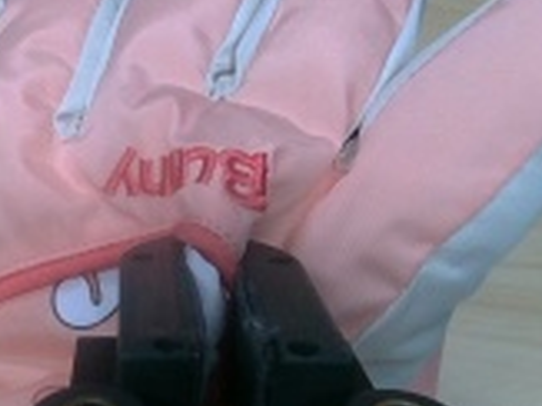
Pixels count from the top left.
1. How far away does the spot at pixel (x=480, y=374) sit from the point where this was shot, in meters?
Roughly 0.237 m
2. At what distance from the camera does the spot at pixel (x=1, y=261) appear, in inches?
Roughly 4.5 in
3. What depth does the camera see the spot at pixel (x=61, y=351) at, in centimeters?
Roughly 10.2 cm
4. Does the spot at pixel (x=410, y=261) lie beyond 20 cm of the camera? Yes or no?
No
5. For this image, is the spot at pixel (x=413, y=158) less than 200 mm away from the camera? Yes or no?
Yes
